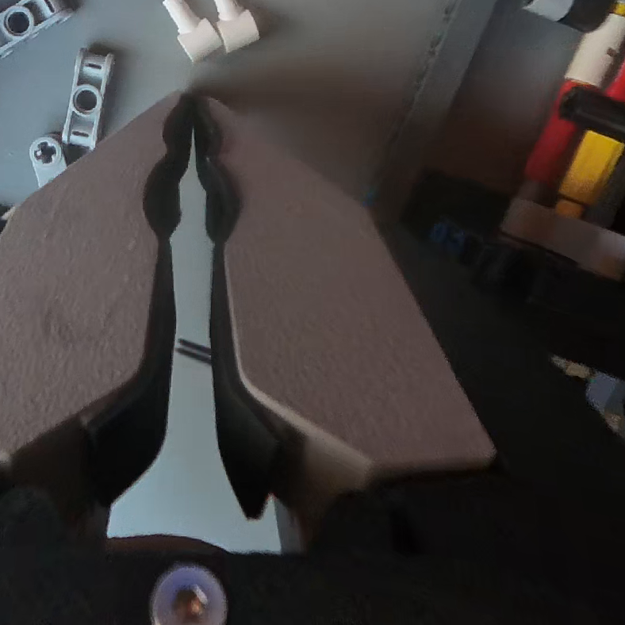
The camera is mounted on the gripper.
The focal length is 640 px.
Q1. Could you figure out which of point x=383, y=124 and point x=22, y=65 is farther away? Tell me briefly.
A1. point x=383, y=124

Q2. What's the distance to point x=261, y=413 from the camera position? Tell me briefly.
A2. Somewhere near 2.9 inches.

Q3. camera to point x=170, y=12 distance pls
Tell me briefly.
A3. 5.2 inches or so.

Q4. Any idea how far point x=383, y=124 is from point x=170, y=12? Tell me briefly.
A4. approx 2.3 inches

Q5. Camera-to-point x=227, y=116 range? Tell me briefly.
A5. Approximately 4.6 inches.

